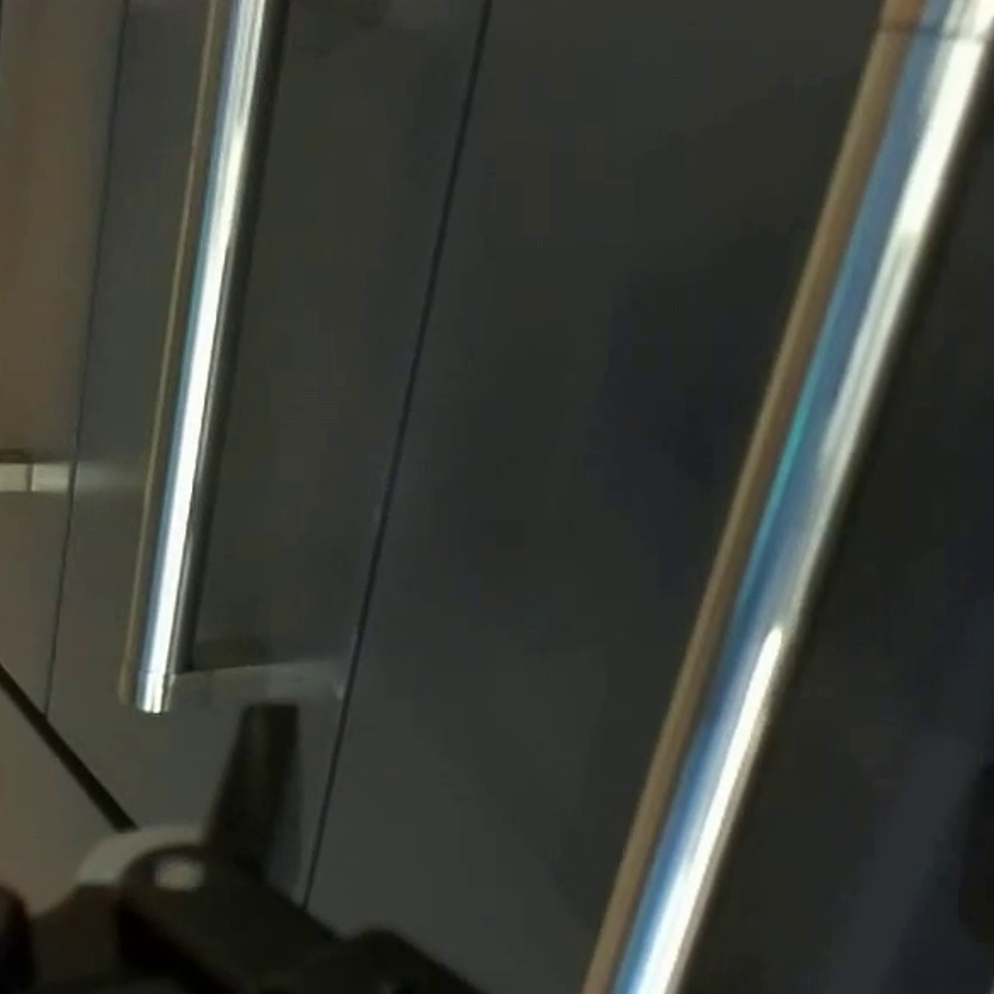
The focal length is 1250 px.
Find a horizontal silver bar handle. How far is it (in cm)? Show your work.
Location: (904, 140)
Edges: (734, 496), (835, 528)
Size in the image = sqrt((835 - 734)^2 + (528 - 496)^2) = 106 px
Actual size ≈ 1.3 cm
Depth = focal length * actual size / size in the image = 1250 * 1.3 / 106 = 15.3 cm
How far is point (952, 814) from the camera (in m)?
0.17
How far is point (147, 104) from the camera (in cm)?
35.2
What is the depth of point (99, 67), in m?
0.37
